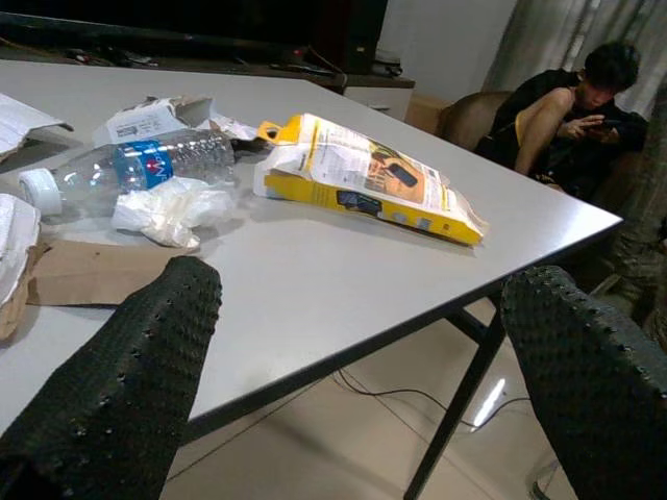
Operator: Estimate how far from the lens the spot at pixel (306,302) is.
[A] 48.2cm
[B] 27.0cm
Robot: [B] 27.0cm
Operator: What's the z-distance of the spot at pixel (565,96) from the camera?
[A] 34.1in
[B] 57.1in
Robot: [B] 57.1in
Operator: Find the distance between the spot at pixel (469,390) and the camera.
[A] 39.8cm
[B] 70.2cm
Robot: [B] 70.2cm
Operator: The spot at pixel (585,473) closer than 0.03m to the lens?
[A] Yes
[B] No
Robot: [B] No
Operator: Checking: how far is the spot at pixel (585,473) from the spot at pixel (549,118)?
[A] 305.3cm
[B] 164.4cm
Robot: [B] 164.4cm
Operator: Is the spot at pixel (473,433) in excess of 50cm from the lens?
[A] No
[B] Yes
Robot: [B] Yes
